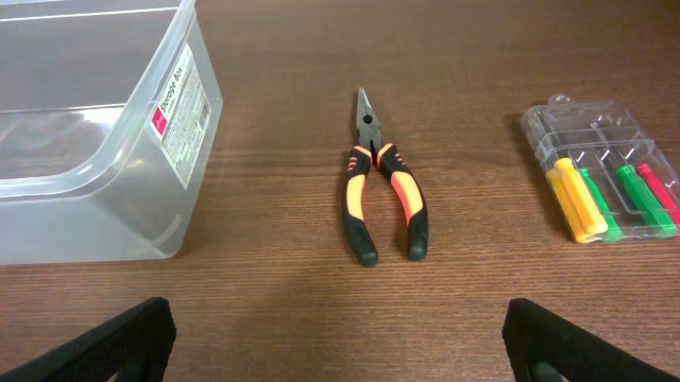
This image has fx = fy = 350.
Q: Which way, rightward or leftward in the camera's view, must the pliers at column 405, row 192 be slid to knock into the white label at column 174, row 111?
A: leftward
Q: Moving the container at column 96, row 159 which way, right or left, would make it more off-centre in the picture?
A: left
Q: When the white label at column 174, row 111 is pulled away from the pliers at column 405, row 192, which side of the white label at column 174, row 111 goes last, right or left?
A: right
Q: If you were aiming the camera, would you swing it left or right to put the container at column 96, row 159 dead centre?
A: left
